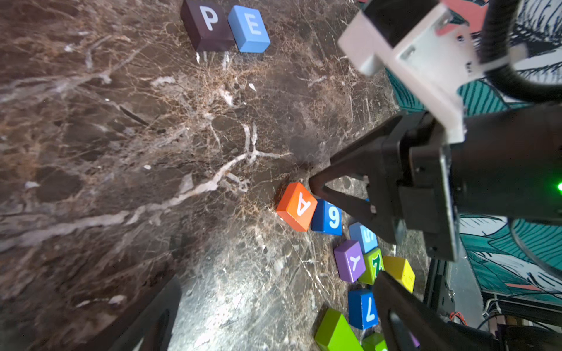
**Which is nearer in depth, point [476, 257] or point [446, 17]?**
Point [476, 257] and point [446, 17] differ in depth, and the closer of them is point [446, 17].

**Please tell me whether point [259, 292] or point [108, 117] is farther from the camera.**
Of point [259, 292] and point [108, 117], the one farther from the camera is point [259, 292].

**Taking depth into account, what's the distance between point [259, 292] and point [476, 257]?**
Measured in 3D, the distance from point [259, 292] to point [476, 257] is 65.5 centimetres.

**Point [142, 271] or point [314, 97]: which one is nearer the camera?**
Looking at point [142, 271] and point [314, 97], what sits nearer the lens is point [142, 271].

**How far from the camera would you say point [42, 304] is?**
Measured from the camera, point [42, 304] is 8.6 centimetres away.

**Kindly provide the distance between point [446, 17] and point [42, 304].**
A straight line from point [446, 17] to point [42, 304] would be 21.9 centimetres long.

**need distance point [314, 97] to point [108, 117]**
Straight-line distance, point [314, 97] to point [108, 117]: 19.8 centimetres.

